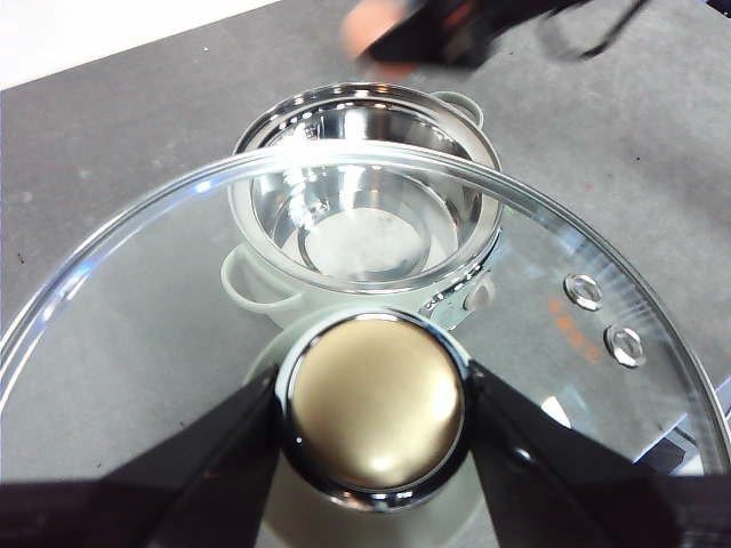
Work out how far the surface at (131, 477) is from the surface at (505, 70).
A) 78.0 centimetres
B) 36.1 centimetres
A
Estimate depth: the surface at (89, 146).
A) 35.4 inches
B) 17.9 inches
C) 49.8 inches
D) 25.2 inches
D
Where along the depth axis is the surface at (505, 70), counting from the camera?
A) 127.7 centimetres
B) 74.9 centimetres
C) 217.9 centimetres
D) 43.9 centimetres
B
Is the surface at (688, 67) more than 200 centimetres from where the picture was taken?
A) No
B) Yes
A
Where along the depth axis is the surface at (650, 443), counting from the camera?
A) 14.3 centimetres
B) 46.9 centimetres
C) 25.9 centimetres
B
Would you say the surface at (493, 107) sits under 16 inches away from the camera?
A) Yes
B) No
B
